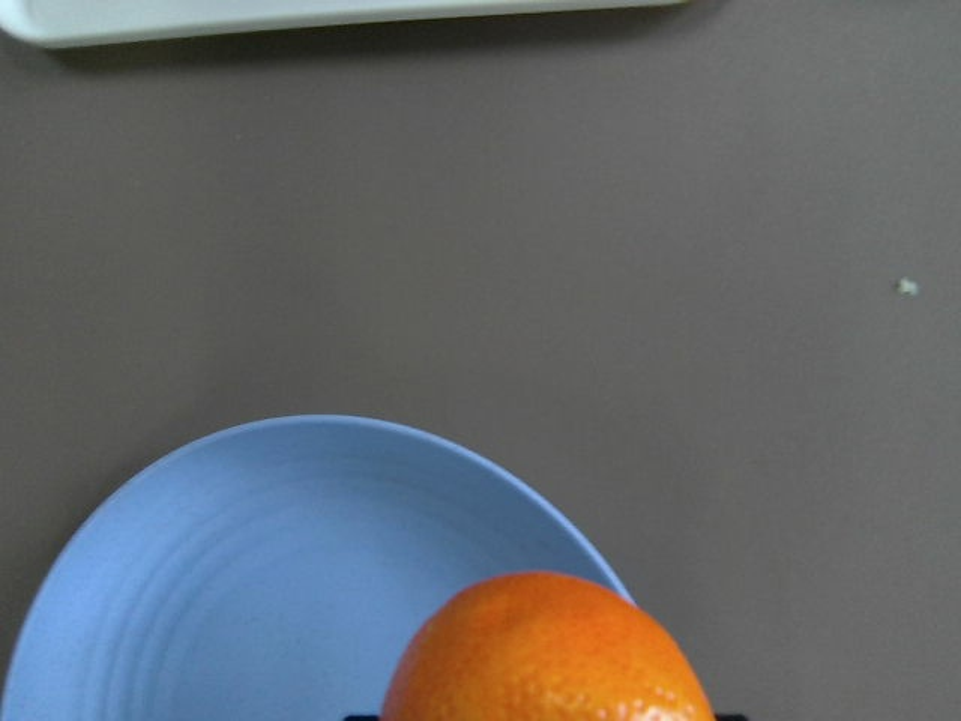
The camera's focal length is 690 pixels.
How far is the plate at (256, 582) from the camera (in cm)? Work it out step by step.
Actual span ~ 18.9 cm
Opposite edges: (53, 568), (610, 568)
Apparent span = 610 - 53 = 557 px
Distance = focal length * actual span / apparent span = 690 * 18.9 / 557 = 23.4 cm
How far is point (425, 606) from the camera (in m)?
0.239
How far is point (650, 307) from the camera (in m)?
0.239
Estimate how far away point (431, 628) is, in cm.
15.0
